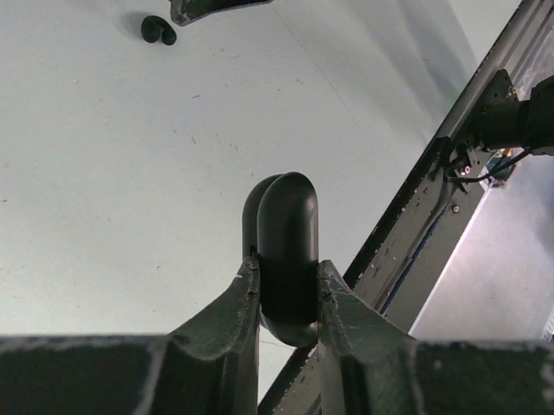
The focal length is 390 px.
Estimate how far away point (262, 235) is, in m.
0.140
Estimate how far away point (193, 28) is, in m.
0.329
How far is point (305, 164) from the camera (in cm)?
40.3
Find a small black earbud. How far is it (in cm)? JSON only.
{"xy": [155, 26], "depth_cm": 30.2}
